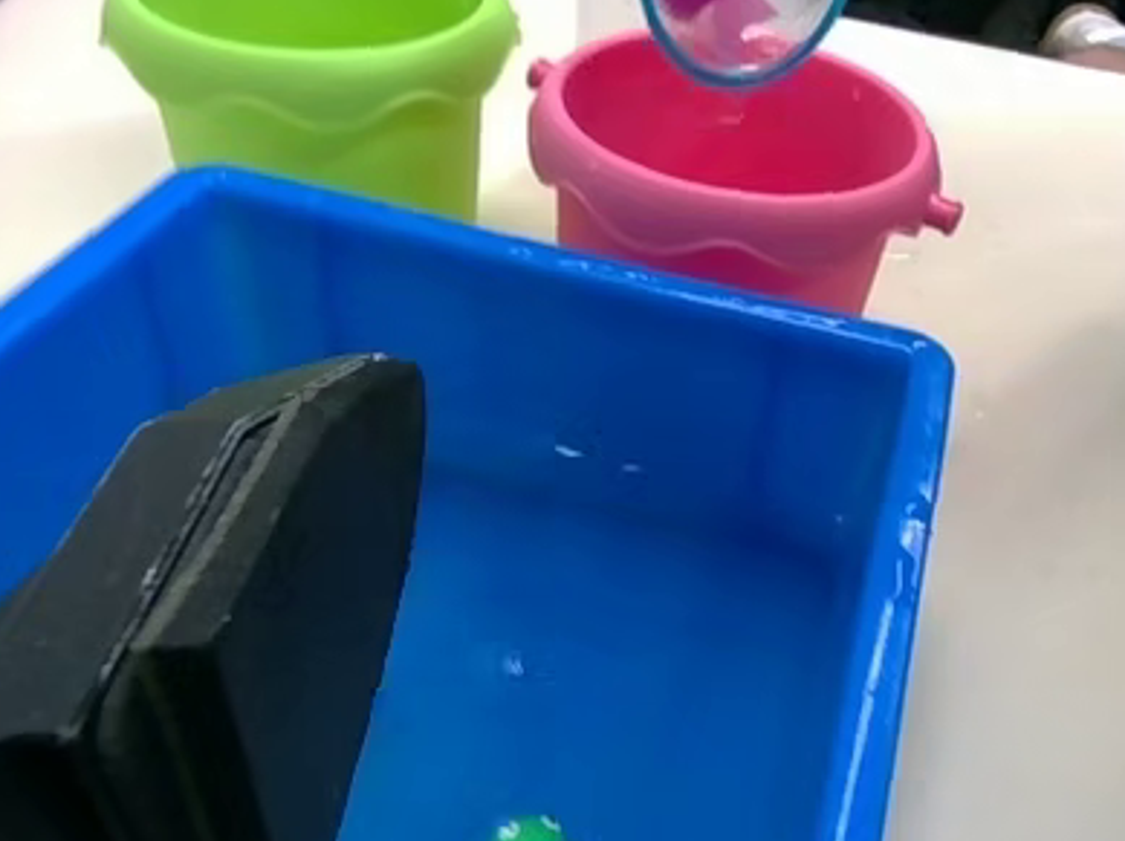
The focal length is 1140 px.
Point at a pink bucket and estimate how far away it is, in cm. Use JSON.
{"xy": [802, 154], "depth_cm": 34.0}
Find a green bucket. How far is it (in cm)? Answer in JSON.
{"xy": [215, 10], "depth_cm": 35.9}
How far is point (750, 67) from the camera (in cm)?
31.1
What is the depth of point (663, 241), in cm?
27.3
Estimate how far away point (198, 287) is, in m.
0.271
